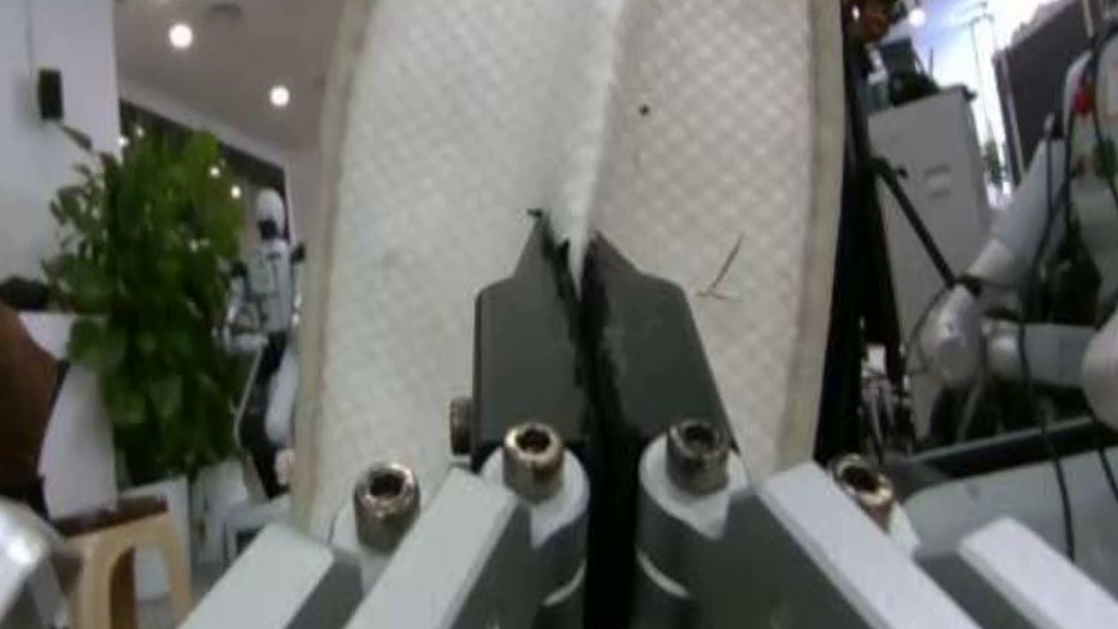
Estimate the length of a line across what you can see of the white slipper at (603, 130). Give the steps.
Physical size: about 12.7 cm
Opposite edges: (322, 120), (841, 139)
Size in pixels = sqrt((841 - 322)^2 + (139 - 120)^2) = 519 px
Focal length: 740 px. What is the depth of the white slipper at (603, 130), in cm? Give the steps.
Distance from the camera = focal length * physical size / size in pixels = 740 * 12.7 / 519 = 18.1 cm
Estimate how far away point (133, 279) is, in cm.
302.1
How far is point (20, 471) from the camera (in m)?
1.804
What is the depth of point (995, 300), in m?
1.119
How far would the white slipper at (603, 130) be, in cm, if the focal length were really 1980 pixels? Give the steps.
Distance from the camera = focal length * physical size / size in pixels = 1980 * 12.7 / 519 = 48.5 cm
